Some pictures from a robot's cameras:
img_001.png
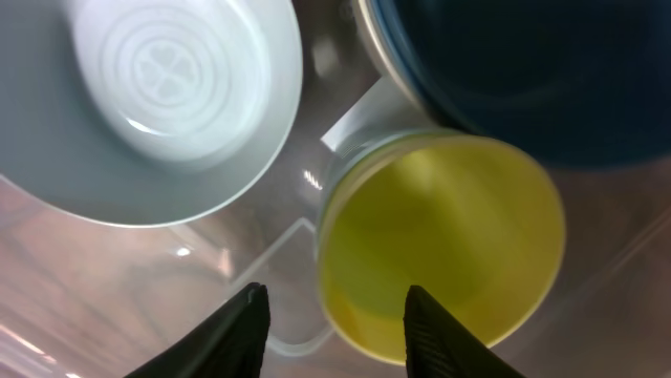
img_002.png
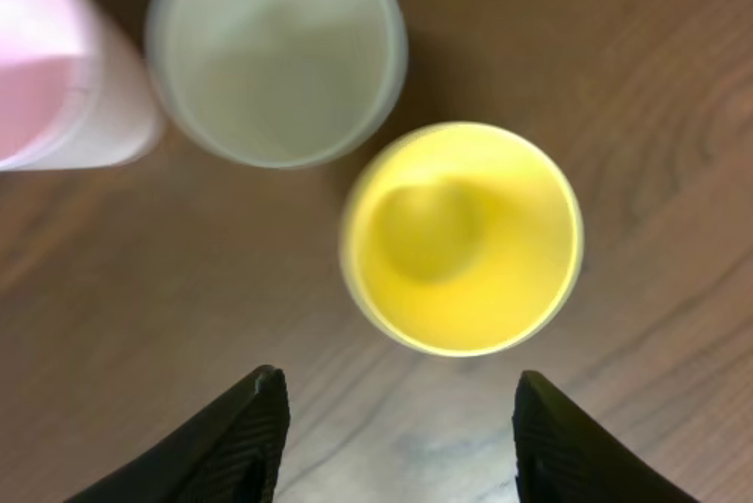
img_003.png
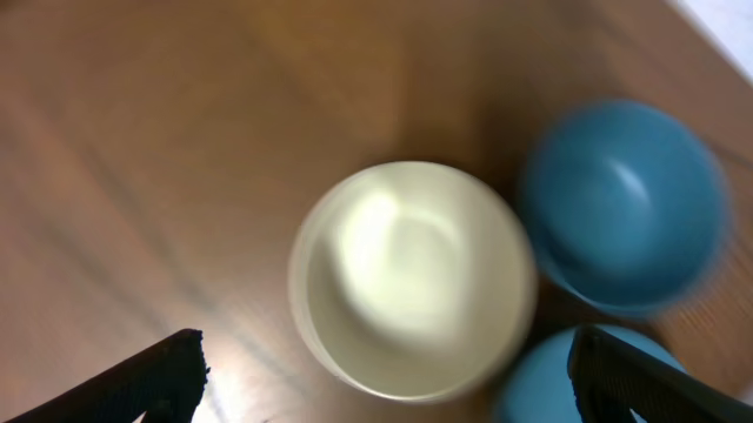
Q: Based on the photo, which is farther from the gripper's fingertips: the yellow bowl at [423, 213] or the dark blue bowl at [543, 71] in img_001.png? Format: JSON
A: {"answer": "dark blue bowl"}
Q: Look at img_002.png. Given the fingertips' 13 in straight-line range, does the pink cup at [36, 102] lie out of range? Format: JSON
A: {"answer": false}
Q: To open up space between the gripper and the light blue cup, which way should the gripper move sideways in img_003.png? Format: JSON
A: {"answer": "left"}
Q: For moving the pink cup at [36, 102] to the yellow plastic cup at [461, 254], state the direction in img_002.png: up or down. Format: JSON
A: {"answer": "down"}
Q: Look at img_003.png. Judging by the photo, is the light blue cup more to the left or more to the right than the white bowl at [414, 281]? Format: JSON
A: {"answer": "right"}
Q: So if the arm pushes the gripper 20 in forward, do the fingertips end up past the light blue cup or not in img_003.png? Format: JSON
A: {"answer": true}
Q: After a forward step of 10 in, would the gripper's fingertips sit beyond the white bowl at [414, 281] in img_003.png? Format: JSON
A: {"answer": true}
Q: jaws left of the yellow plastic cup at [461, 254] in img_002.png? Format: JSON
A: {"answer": true}
